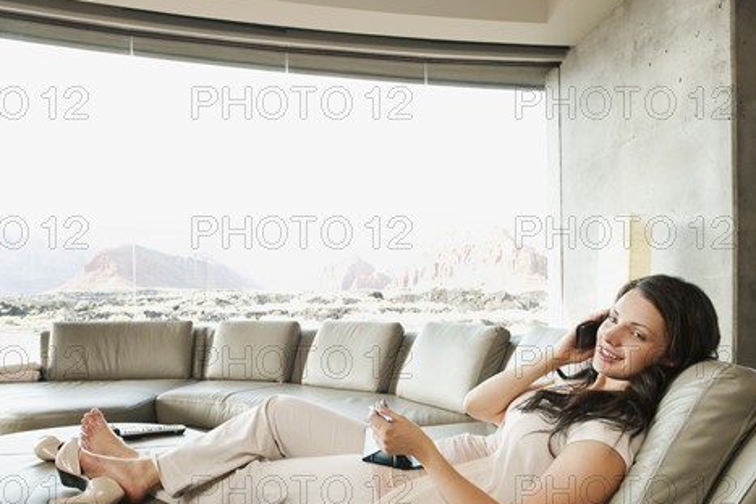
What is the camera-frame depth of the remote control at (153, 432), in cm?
229.7
